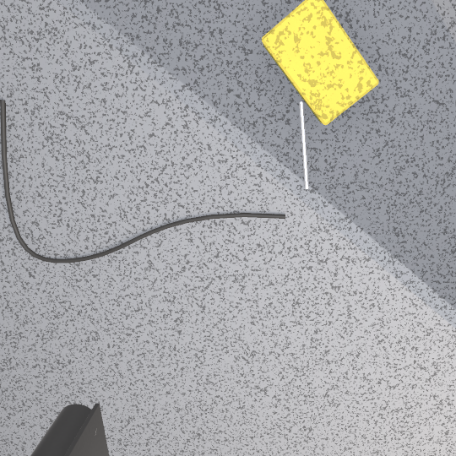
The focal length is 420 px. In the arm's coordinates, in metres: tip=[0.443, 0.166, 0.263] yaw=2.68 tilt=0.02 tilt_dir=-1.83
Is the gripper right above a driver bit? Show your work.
Driver bit: pixel (304, 144)
Spot straight below the gripper: (285, 199)
Gap right in the picture: about 0.018 m
Gap up in the picture: about 0.053 m
Picture right, in the arm's axes = (cos(yaw), sin(yaw)) = (cos(2.68), sin(2.68)) = (-0.895, 0.445)
Picture up, in the arm's axes = (-sin(yaw), cos(yaw)) = (-0.445, -0.895)
Move = gap right * picture right + gap up * picture up = 0.018 * (-0.895, 0.445) + 0.053 * (-0.445, -0.895) = (-0.040, -0.039) m
New position = tip + move = (0.443, 0.166) + (-0.040, -0.039) = (0.403, 0.127) m
Length of the move = sqrt((-0.040)^2 + (-0.039)^2) = 0.056 m
Lined up (within 0.02 m)? 0.056 >= 0.02, so no
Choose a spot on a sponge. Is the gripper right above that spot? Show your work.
Sponge: pixel (319, 60)
Spot straight below the gripper: (285, 199)
Gap right in the picture: about 0.029 m
Gap up in the picture: about 0.123 m
Picture right, in the arm's axes = (cos(yaw), sin(yaw)) = (cos(2.68), sin(2.68)) = (-0.895, 0.445)
Picture up, in the arm's axes = (-sin(yaw), cos(yaw)) = (-0.445, -0.895)
Move = gap right * picture right + gap up * picture up = 0.029 * (-0.895, 0.445) + 0.123 * (-0.445, -0.895) = (-0.081, -0.097) m
New position = tip + move = (0.443, 0.166) + (-0.081, -0.097) = (0.362, 0.069) m
Length of the move = sqrt((-0.081)^2 + (-0.097)^2) = 0.126 m
Lined up (within 0.02 m)? 0.126 >= 0.02, so no
